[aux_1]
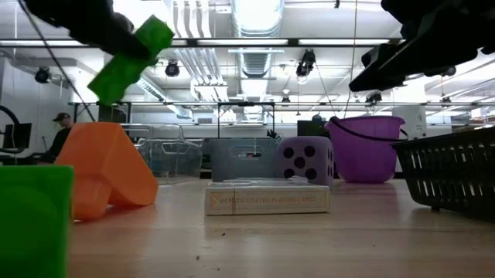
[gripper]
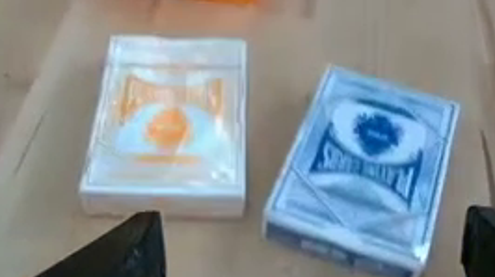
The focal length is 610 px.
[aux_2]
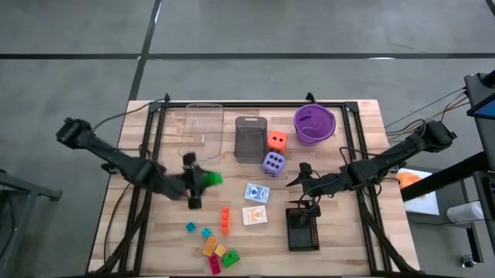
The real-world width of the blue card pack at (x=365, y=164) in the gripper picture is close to 7cm.
